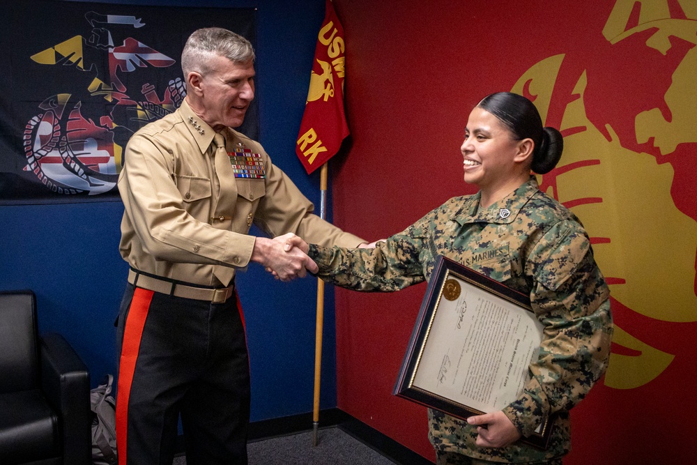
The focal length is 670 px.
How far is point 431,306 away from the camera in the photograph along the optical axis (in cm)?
154

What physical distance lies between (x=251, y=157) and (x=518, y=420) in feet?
4.41

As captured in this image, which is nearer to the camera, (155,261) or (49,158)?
(155,261)

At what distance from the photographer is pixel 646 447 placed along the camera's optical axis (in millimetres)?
2084

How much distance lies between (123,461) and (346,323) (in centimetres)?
192

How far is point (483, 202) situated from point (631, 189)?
2.07ft

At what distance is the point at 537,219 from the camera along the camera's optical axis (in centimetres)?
161

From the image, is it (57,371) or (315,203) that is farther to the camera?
(315,203)

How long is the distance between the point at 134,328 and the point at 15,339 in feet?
4.32

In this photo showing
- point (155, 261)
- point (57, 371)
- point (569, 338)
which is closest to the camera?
point (569, 338)

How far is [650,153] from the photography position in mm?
2045

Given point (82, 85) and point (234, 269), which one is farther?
point (82, 85)

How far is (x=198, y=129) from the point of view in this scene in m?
2.24

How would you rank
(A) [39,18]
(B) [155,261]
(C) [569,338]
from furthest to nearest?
(A) [39,18] > (B) [155,261] > (C) [569,338]

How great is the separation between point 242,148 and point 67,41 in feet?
5.01

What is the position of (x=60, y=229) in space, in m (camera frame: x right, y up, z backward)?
(-1.46, 0.02, -3.38)

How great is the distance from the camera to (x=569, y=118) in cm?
234

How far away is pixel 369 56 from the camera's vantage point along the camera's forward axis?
356cm

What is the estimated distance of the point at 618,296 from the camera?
217cm

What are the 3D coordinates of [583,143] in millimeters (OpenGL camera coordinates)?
(803, 302, -2281)

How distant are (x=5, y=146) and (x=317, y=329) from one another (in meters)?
1.87

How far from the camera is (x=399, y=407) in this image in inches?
134

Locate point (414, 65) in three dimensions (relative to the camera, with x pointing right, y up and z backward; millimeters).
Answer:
(315, 796, -3193)
